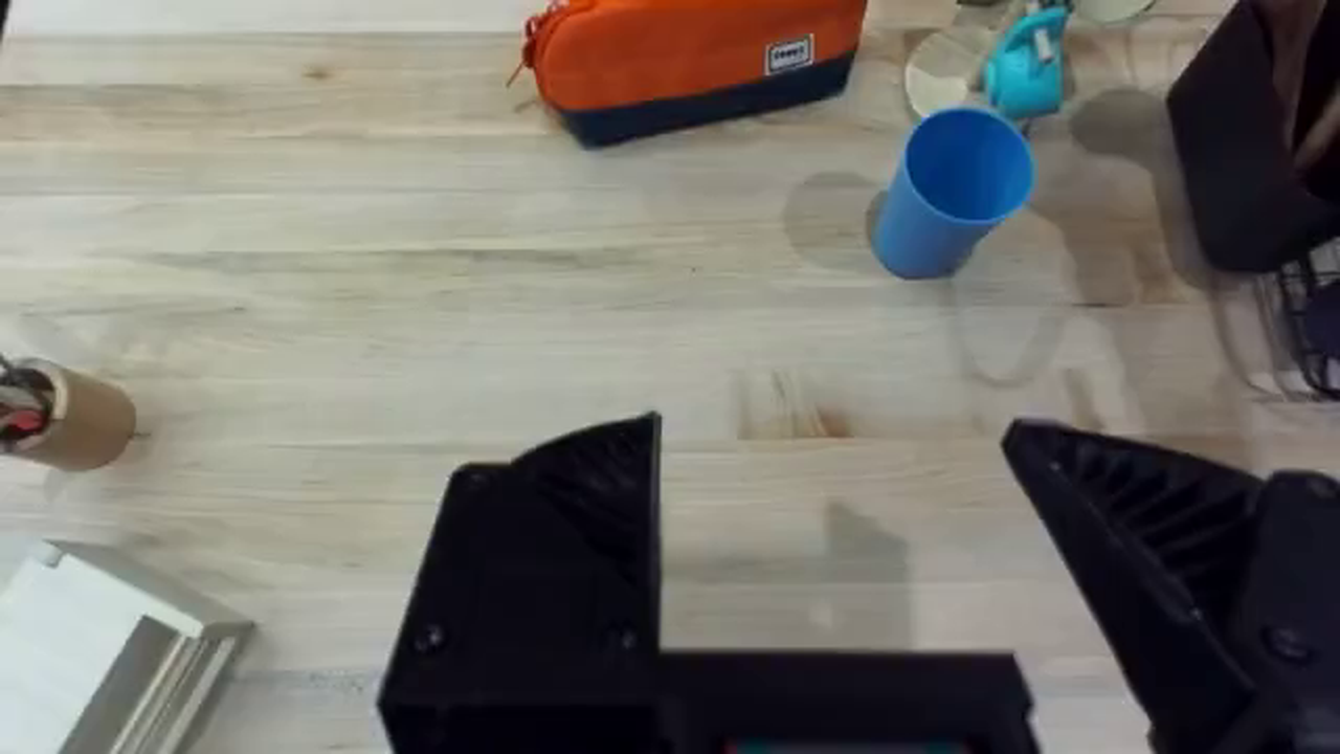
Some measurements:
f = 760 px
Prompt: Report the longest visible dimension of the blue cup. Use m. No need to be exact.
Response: 0.11 metres

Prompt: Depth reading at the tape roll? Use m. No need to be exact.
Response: 0.46 metres

